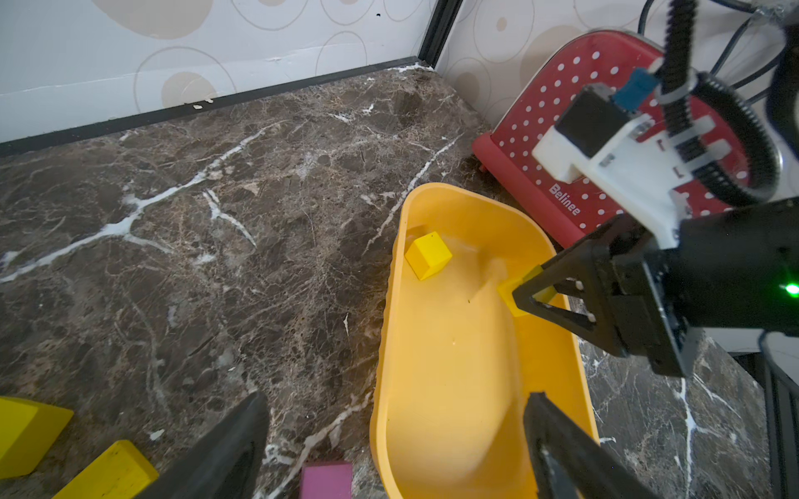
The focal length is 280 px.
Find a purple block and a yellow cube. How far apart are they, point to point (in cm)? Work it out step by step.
Purple block: at (326, 479), depth ≈ 16.8 cm
Yellow cube: at (428, 255), depth ≈ 26.8 cm
Difference in the image plane ≈ 14.4 cm
Depth difference = 26.8 − 16.8 = 10.0 cm
Straight-line distance = √(difference in the image plane² + depth difference²) = √(14.4² + 10.0²) = 17.5 cm
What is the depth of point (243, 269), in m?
0.238
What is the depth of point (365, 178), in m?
0.333
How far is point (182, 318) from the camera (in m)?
0.208
